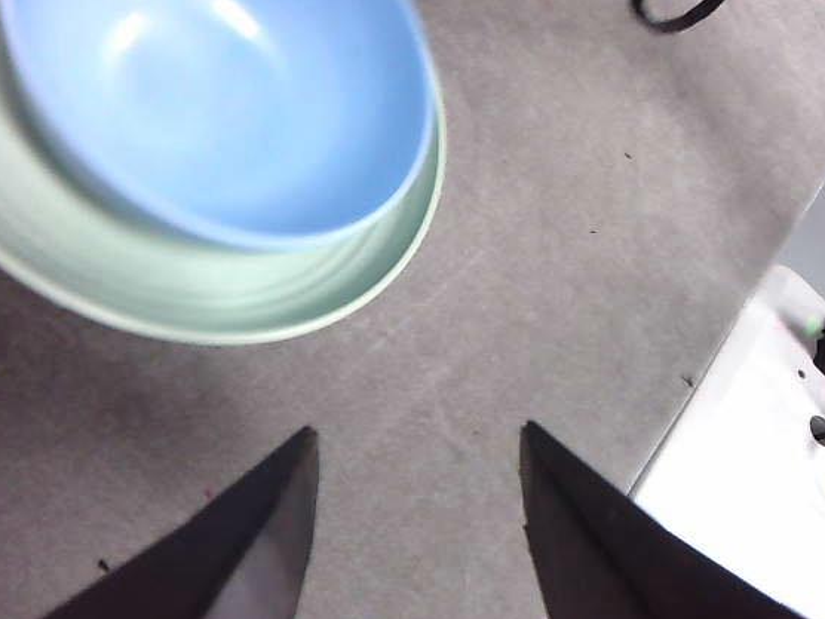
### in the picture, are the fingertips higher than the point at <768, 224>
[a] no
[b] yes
a

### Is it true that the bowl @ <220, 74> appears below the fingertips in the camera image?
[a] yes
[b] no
b

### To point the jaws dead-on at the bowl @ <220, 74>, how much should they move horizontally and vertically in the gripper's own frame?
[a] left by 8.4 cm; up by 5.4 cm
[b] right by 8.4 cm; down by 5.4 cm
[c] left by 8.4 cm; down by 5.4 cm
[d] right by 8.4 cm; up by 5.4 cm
a

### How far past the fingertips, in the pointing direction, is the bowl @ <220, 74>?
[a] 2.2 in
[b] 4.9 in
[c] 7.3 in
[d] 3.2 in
c

